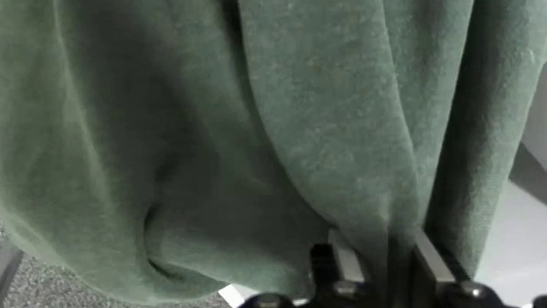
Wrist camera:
Need depth of the spot at pixel (541, 123) from the camera. (Unit: cm) 62.2
Need depth of the spot at pixel (2, 276) from the camera. (Unit: cm) 109.2
Need depth of the spot at pixel (23, 275) from the camera. (Unit: cm) 145.7
Need depth of the spot at pixel (41, 306) from the camera. (Unit: cm) 152.6
